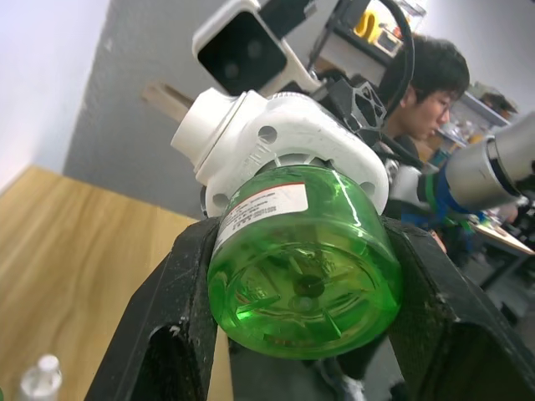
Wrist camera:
If the robot picked up the green liquid bottle, would it need to carry it left or right to reach the white cap near x=206, y=119?

Left.

is the green liquid bottle closer to the camera than the white cap near x=206, y=119 or farther? one word please

Closer.

Given a maximum jaw aperture of 3 inches, is the green liquid bottle too wide to be grasped between the jaws?

No.

